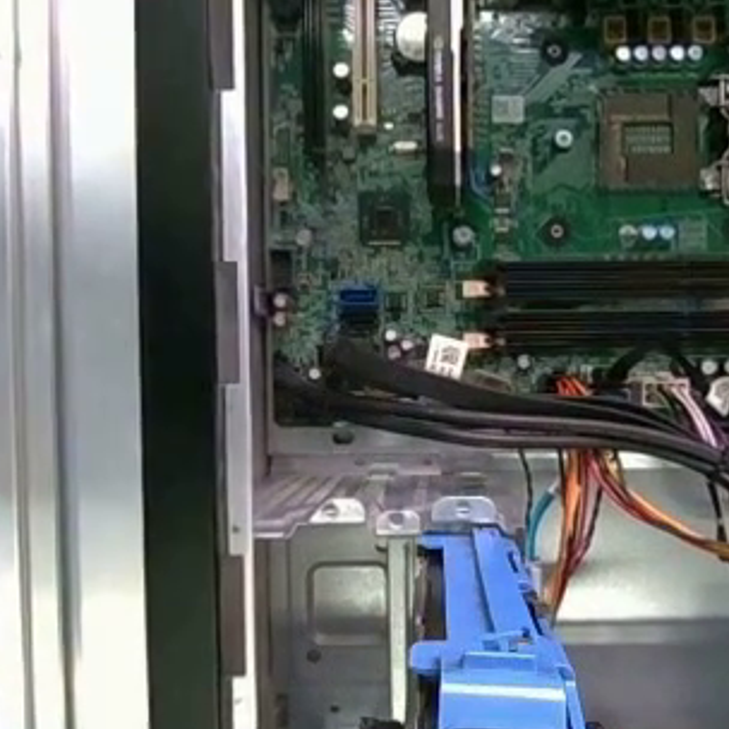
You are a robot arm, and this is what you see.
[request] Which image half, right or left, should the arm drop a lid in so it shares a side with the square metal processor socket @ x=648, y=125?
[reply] right
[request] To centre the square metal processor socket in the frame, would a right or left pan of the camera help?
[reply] right
